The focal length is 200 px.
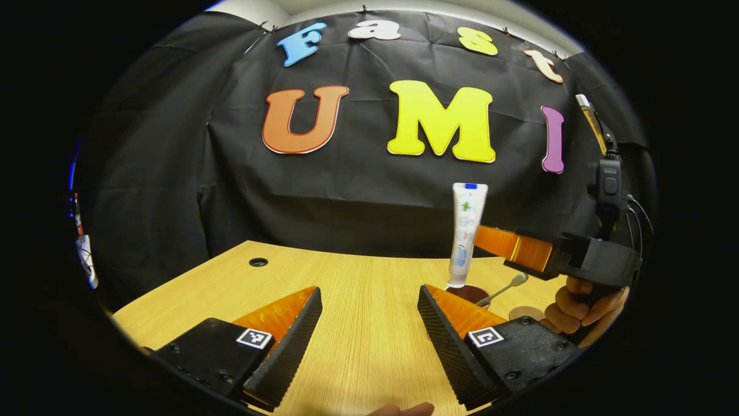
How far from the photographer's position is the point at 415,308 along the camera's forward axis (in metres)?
0.31

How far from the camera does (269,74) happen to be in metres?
0.52

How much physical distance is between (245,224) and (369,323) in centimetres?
56.3

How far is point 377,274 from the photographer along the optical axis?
0.45m

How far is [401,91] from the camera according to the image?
50.7cm

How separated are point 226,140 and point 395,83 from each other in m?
0.61

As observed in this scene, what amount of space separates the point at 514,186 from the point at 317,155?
627mm

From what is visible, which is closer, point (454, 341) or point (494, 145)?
point (454, 341)

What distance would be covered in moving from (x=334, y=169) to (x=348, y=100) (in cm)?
26.4

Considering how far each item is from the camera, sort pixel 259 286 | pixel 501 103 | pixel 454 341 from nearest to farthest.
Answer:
pixel 454 341
pixel 259 286
pixel 501 103

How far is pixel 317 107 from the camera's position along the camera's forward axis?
542 millimetres

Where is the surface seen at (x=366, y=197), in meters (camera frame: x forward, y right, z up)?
(0.554, -0.010, 0.035)

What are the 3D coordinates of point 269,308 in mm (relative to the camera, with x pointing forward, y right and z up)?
(100, -65, -73)

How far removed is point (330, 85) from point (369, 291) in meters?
0.69

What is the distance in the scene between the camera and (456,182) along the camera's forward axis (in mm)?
525

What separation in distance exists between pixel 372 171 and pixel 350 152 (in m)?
0.09

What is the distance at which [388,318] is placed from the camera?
0.28 m

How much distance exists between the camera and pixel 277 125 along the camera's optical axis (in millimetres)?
542

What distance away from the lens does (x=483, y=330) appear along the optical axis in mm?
65

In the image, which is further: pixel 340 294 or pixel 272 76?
pixel 272 76

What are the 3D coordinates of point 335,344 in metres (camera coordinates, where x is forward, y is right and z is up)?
(0.211, -0.049, -0.217)

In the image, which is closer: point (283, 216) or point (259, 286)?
point (259, 286)

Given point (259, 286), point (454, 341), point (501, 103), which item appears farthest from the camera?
point (501, 103)
